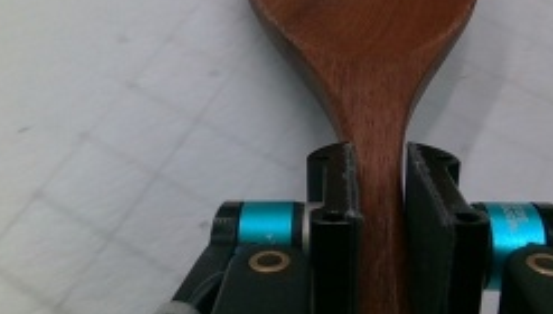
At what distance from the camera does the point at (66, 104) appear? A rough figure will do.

approximately 15 cm

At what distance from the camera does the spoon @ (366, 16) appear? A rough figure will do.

approximately 12 cm

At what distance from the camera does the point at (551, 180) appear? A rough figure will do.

approximately 13 cm

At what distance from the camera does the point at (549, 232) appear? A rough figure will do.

approximately 7 cm

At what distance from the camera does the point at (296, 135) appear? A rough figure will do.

approximately 14 cm

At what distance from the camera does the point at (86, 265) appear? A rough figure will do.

approximately 13 cm

